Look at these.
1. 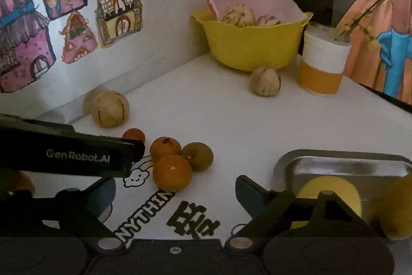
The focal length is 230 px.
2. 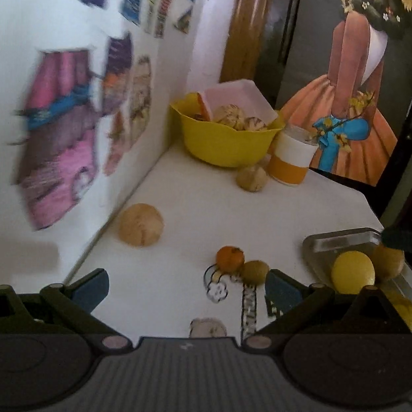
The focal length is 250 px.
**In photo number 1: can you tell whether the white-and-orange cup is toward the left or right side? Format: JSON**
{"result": "right"}

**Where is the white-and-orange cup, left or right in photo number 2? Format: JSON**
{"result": "right"}

